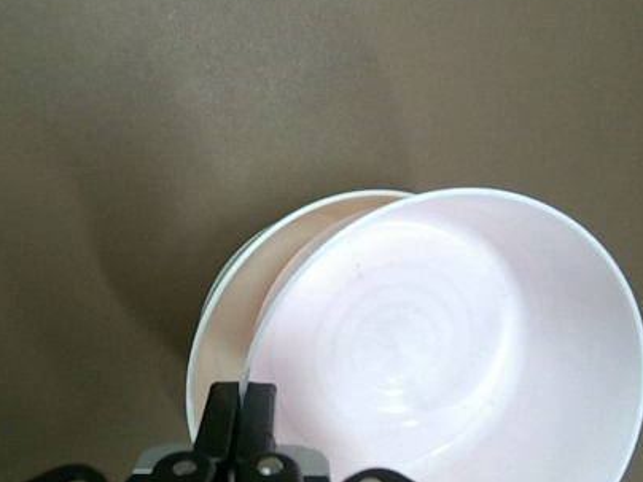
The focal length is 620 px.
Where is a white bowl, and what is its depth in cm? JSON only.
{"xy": [454, 345], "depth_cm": 20.5}
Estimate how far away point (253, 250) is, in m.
0.23
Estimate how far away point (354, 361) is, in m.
0.21
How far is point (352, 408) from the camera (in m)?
0.21
